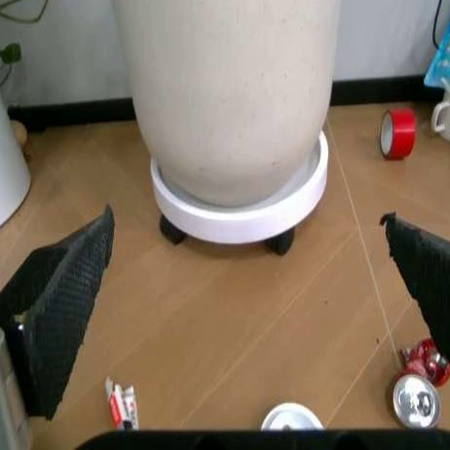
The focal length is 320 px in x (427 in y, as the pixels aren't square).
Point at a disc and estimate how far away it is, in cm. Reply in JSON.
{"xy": [291, 417], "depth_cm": 44.8}
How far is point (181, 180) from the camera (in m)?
0.583
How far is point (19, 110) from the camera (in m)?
1.100
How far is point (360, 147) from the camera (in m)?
0.849
